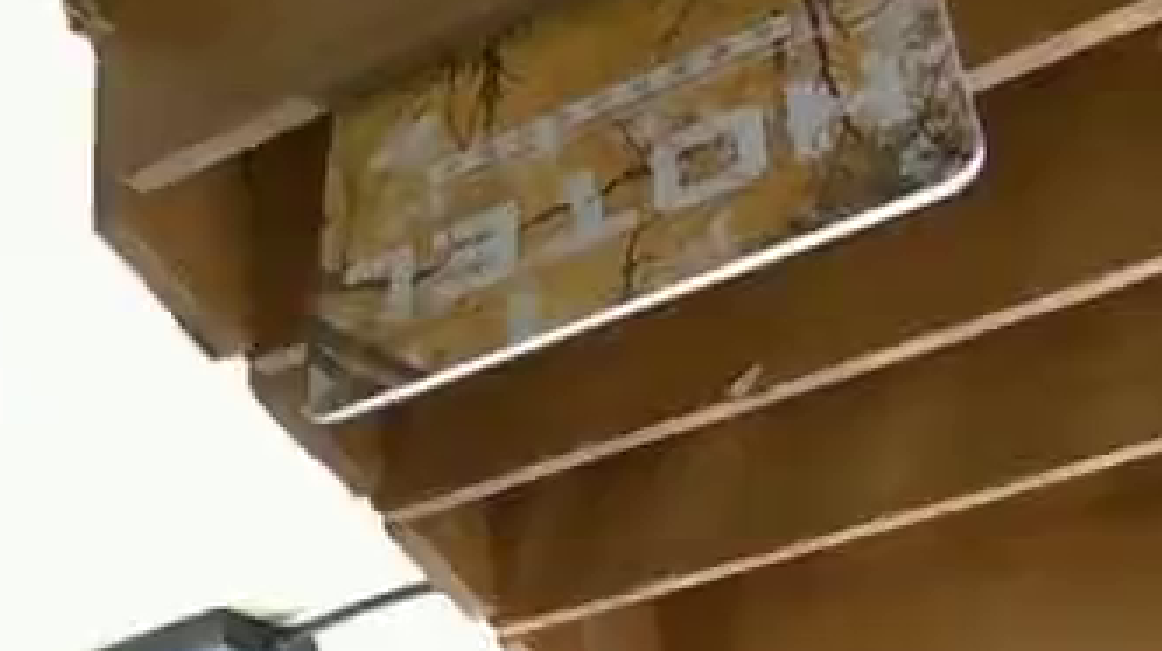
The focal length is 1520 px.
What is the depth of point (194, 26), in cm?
15.2
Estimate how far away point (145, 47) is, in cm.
15.5
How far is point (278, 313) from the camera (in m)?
0.166
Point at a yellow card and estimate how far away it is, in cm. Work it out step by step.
Pixel: (642, 141)
Edge pixels: (316, 252), (950, 19)
Span in pixels = sqrt((950 - 316)^2 + (252 - 19)^2) = 675 px
Physical span: about 5.4 cm
Distance from the camera = focal length * physical span / span in pixels = 1520 * 5.4 / 675 = 12.2 cm
